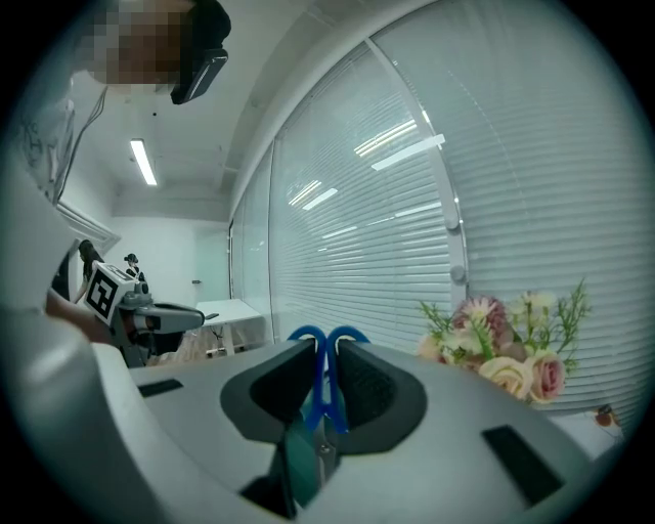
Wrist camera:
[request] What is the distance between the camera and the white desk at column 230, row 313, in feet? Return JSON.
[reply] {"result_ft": 4.2}
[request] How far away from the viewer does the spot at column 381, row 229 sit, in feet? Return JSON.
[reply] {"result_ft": 1.5}
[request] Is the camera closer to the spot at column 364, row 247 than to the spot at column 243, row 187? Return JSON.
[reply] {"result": true}
